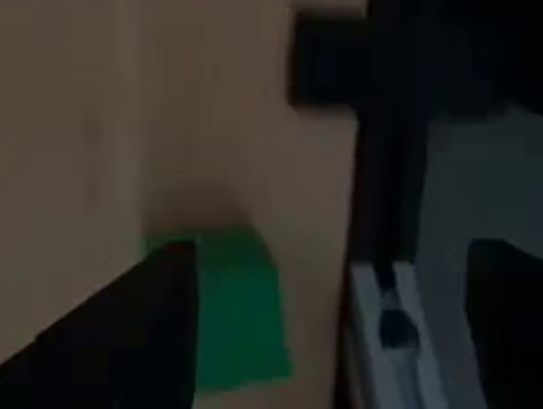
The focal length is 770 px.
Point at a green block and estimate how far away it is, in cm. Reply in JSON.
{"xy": [241, 306], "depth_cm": 17.5}
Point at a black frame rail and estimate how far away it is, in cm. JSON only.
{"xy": [383, 178], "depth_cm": 20.5}
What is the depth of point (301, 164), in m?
0.201
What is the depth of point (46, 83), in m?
0.182
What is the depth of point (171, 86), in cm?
18.9
